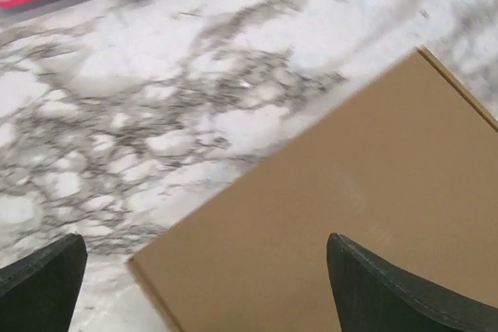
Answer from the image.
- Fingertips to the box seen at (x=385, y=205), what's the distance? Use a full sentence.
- Right now, the box seen at (x=385, y=205) is 16.1 cm from the gripper tips.
